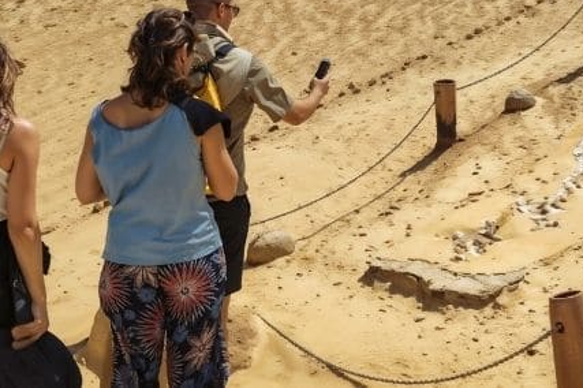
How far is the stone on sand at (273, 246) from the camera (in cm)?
688.7
